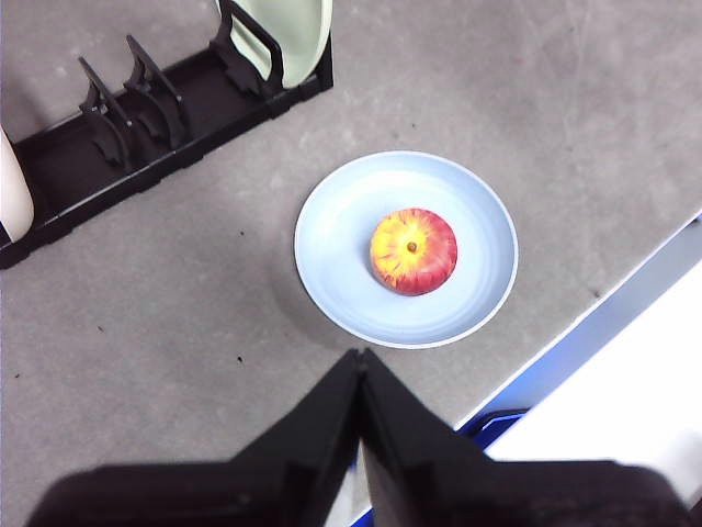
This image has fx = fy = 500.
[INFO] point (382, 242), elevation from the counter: 2.0 in.
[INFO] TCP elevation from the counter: 11.4 in.
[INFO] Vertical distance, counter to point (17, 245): 0.7 in.
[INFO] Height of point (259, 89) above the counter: 0.8 in.
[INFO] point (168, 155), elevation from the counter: 0.8 in.
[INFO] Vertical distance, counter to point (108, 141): 0.8 in.
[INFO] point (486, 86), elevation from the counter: 0.0 in.
